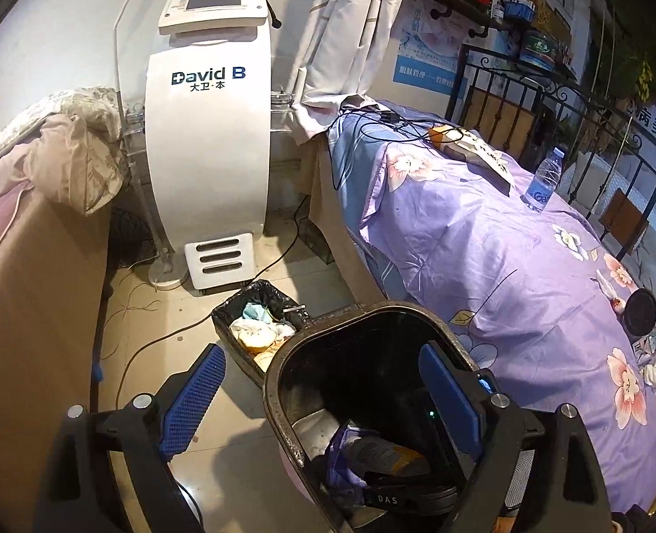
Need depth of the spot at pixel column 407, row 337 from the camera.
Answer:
31.9 cm
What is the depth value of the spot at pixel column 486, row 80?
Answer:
104.0 cm
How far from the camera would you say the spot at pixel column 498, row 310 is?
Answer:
33.3 cm
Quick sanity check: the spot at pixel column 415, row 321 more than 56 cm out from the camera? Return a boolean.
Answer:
False
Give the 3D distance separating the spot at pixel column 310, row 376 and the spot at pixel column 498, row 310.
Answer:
27.7 cm
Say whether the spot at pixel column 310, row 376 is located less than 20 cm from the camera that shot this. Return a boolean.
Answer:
False
